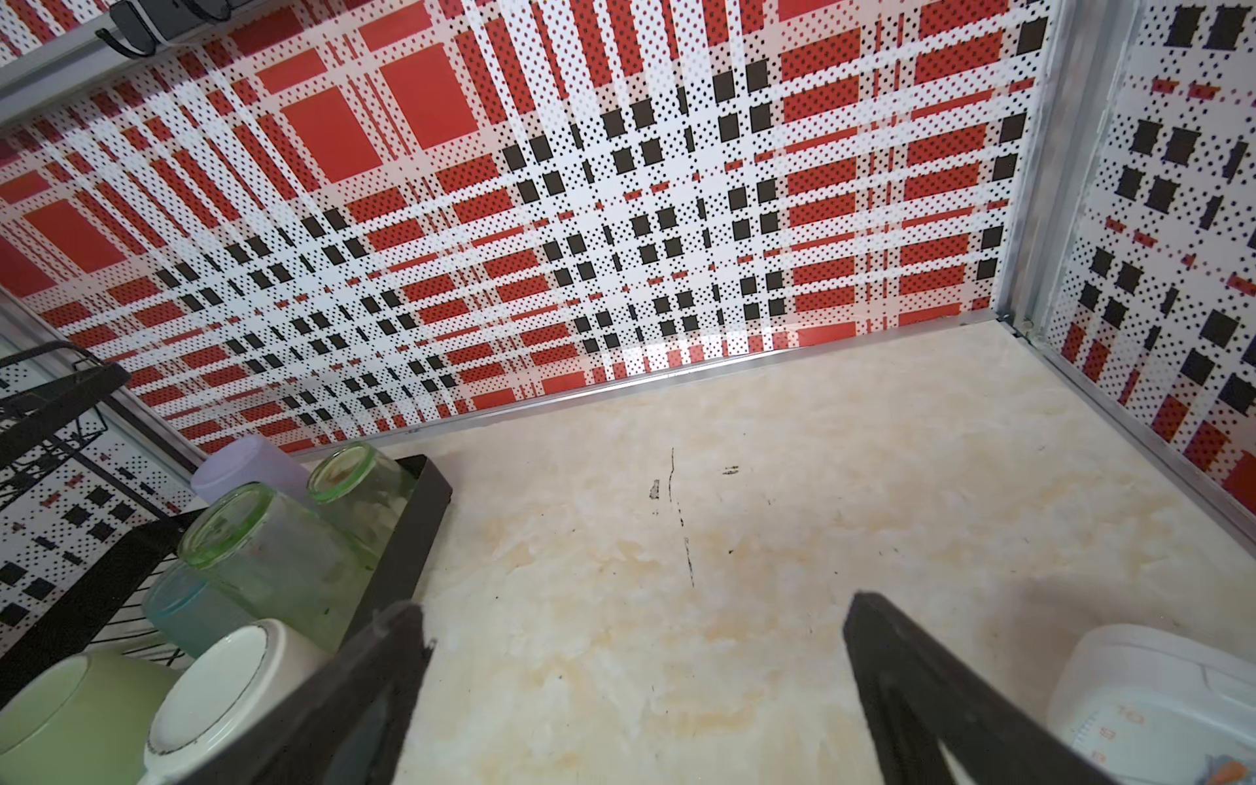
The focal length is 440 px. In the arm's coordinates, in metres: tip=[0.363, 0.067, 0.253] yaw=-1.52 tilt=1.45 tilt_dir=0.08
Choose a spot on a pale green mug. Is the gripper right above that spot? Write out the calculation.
Pale green mug: pixel (111, 707)
Where the gripper would land: below the image
Gap right in the image ~ -0.372 m
Gap up in the image ~ 0.071 m
Image right, in the arm's axes = (cos(yaw), sin(yaw)) = (cos(-1.52), sin(-1.52)) = (0.051, -0.999)
Image up, in the arm's axes = (-sin(yaw), cos(yaw)) = (0.999, 0.051)
Move = gap right * image right + gap up * image up = -0.372 * (0.051, -0.999) + 0.071 * (0.999, 0.051) = (0.052, 0.375) m
Target = tip + move = (0.363, 0.067) + (0.052, 0.375) = (0.415, 0.442) m
Length of the move = sqrt(0.052**2 + 0.375**2) = 0.379 m
Lined up (within 0.02 m)? 0.379 >= 0.02, so no
